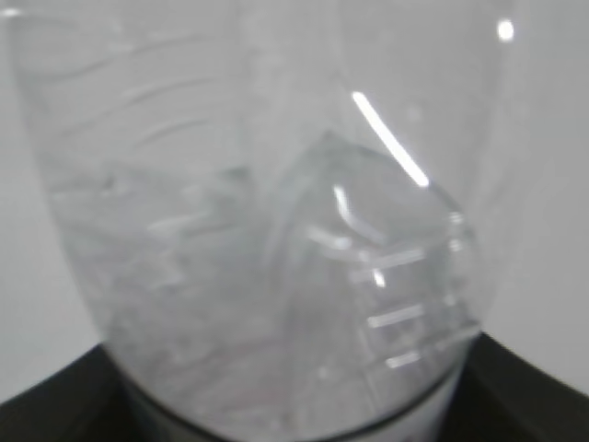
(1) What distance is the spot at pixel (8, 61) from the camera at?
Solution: It's 285 millimetres away.
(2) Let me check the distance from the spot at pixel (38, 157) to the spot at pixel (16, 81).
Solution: Somewhere around 49 millimetres.
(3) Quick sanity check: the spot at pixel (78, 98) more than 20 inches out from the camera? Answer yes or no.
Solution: No
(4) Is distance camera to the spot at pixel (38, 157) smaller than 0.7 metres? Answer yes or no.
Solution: Yes
